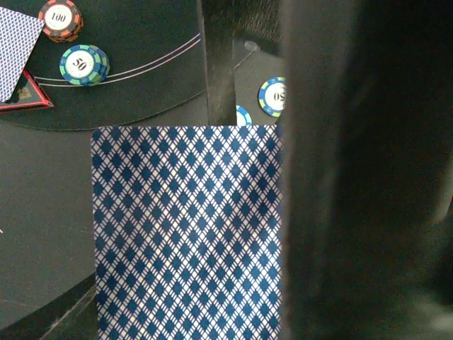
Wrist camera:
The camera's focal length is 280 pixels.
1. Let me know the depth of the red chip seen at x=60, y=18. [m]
about 0.267 metres
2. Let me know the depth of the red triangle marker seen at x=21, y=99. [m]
about 0.267 metres
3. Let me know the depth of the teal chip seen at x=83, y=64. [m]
about 0.265 metres
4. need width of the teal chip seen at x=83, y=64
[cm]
about 4.7 centimetres
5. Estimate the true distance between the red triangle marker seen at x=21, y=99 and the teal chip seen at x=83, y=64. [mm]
about 71 millimetres
